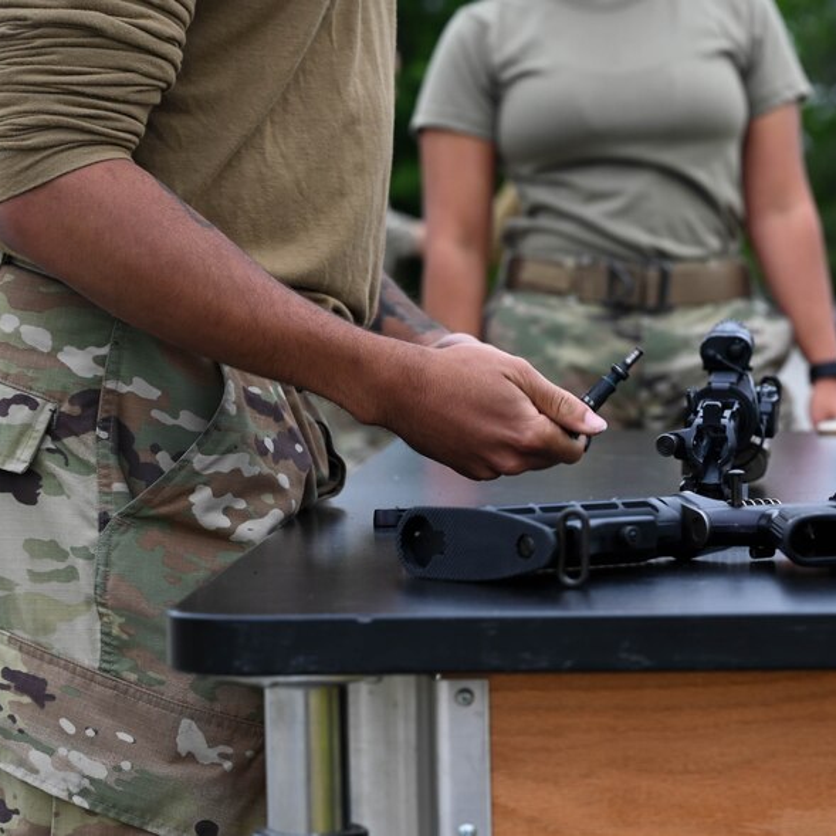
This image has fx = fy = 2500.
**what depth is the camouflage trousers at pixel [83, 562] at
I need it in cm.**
Looks like 192.0 centimeters.

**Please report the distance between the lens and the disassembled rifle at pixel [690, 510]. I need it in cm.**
171.6 centimeters or so.

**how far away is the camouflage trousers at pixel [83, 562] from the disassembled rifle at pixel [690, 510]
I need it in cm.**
Around 49.4 centimeters, point to point.

